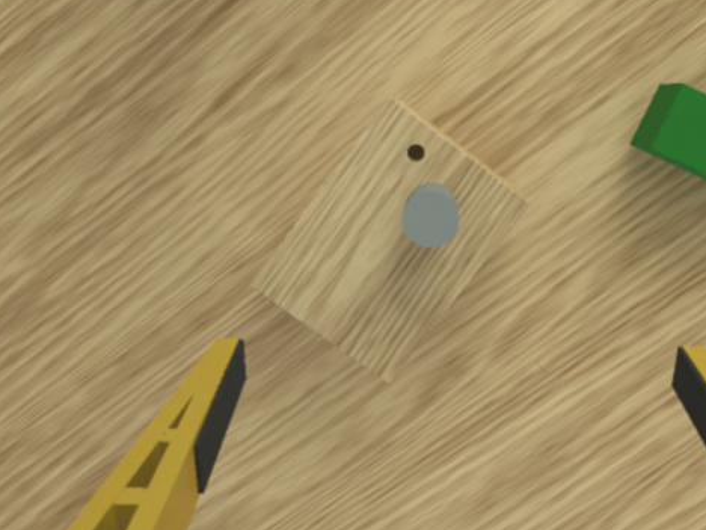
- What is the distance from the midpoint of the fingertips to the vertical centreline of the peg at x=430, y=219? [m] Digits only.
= 0.007
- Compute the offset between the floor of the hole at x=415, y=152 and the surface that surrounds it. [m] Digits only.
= 0.012
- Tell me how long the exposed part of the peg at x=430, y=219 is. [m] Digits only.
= 0.031
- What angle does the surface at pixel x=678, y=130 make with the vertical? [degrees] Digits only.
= 90
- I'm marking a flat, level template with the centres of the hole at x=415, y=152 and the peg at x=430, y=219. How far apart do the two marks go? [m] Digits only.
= 0.024
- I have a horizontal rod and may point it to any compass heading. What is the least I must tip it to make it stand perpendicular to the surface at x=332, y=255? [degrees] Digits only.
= 90
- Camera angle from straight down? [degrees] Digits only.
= 14
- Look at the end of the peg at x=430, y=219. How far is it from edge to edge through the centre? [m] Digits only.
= 0.022
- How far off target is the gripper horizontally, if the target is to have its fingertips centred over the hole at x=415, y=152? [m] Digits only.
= 0.026
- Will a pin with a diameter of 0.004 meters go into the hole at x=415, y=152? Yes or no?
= Yes.
